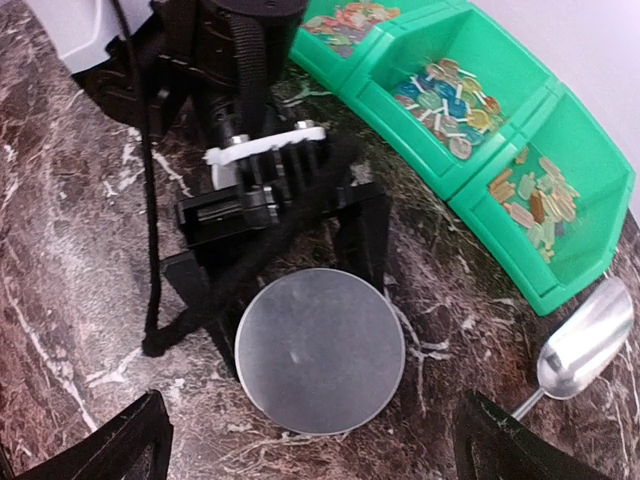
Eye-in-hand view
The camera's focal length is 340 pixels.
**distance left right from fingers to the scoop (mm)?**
Maybe 211 mm to the right.

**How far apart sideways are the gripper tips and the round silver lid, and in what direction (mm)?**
Maybe 5 mm to the right.

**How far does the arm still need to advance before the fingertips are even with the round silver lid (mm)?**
57 mm.

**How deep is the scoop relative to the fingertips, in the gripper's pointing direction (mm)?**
That'd be 86 mm.

